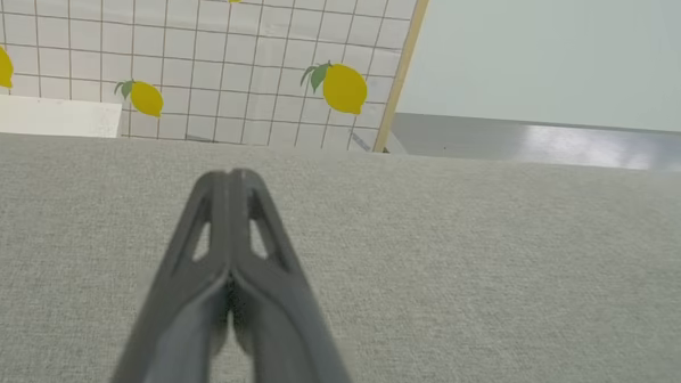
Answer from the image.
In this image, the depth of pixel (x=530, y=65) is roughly 1.214 metres.
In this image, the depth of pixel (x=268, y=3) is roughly 0.824 metres.
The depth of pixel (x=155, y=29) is 0.794 metres.
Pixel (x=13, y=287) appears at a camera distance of 0.242 metres.
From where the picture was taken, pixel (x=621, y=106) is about 1.344 metres away.
